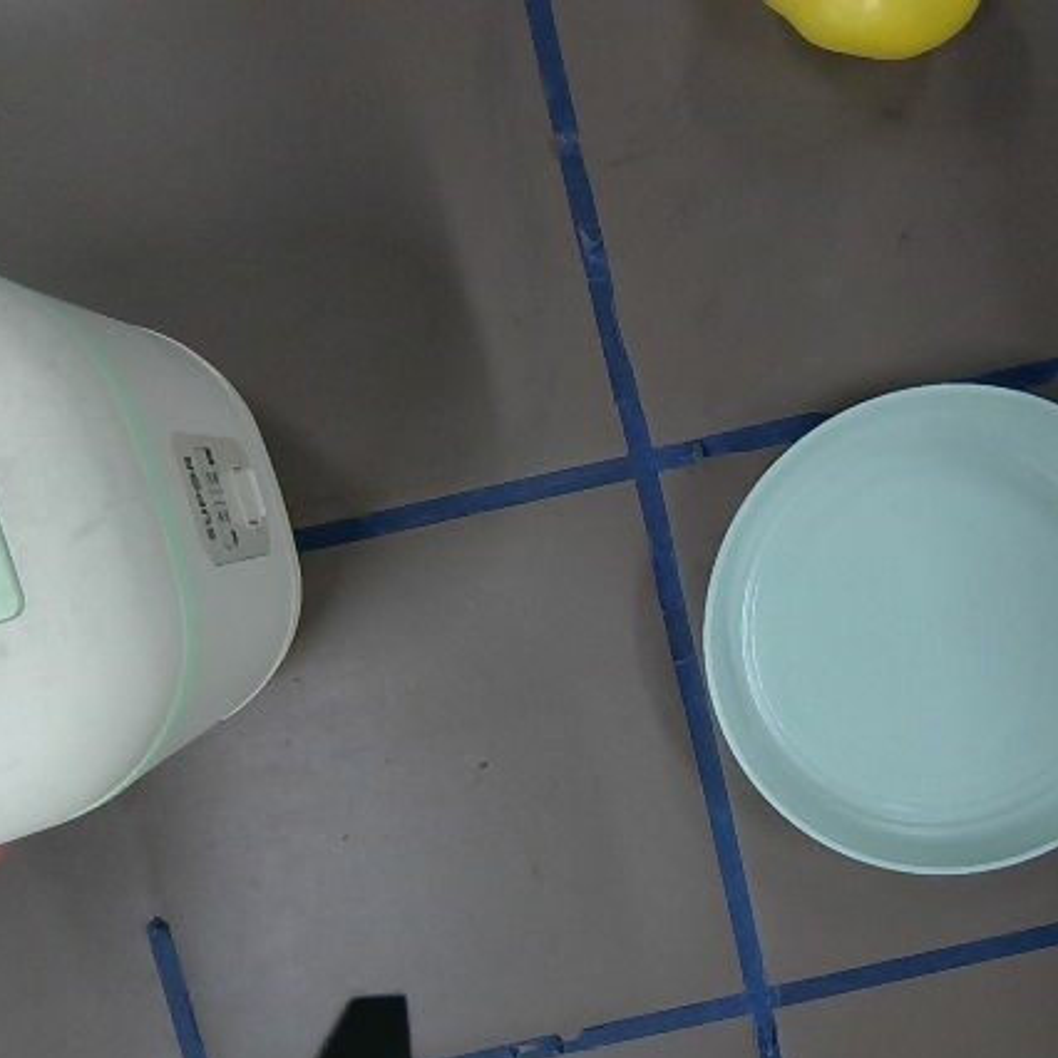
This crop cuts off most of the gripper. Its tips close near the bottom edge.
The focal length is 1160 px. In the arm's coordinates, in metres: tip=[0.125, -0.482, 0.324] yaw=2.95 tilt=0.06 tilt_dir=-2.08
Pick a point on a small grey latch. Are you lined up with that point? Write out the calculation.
Small grey latch: at (224, 497)
Going straight down, the gripper lands at: (684, 691)
Offset right in the picture ≈ -0.156 m
Offset up in the picture ≈ 0.083 m
Picture right, in the arm's axes = (cos(yaw), sin(yaw)) = (cos(2.95), sin(2.95)) = (-0.982, 0.190)
Picture up, in the arm's axes = (-sin(yaw), cos(yaw)) = (-0.190, -0.982)
Move = offset right × picture right + offset up × picture up = -0.156 × (-0.982, 0.190) + 0.083 × (-0.190, -0.982) = (0.137, -0.111) m
Target = tip + move = (0.125, -0.482) + (0.137, -0.111) = (0.262, -0.593) m
Length of the move = √(0.137² + (-0.111)²) = 0.176 m
Lined up (within 0.02 m)? 0.176 ≥ 0.02, so no
